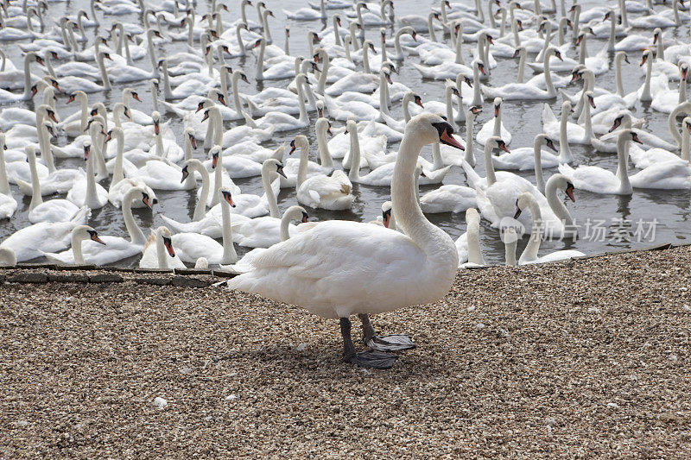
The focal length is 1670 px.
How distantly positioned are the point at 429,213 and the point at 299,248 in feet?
37.7

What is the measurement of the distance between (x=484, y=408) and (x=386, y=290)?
3.27ft

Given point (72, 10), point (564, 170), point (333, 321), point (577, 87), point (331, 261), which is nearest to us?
point (331, 261)

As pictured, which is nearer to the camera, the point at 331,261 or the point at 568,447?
the point at 568,447

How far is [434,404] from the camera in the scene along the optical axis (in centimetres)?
941

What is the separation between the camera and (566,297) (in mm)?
12148

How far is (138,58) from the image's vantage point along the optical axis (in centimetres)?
4381

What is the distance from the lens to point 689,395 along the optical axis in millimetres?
9398

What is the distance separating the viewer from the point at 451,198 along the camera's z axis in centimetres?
2152

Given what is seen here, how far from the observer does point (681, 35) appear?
42.0 meters

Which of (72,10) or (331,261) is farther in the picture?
(72,10)

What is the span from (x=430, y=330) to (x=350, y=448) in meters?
2.84

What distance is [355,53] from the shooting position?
4166 cm

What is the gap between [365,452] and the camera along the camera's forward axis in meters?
8.59

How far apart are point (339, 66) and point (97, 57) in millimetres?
5606

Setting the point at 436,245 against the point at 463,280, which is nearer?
the point at 436,245

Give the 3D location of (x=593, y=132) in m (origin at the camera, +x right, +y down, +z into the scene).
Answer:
(4.18, -1.64, 28.06)

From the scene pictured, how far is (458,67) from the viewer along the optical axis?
36.8 m

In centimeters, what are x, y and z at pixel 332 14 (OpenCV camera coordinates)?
(-43, -696, 5381)

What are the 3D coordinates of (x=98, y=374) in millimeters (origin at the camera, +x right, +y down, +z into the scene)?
(-1567, 919, 10570)

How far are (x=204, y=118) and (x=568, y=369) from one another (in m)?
18.8

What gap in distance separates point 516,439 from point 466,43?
36784 millimetres

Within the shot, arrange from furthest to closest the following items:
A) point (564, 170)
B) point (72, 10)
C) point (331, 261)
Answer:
point (72, 10) > point (564, 170) > point (331, 261)
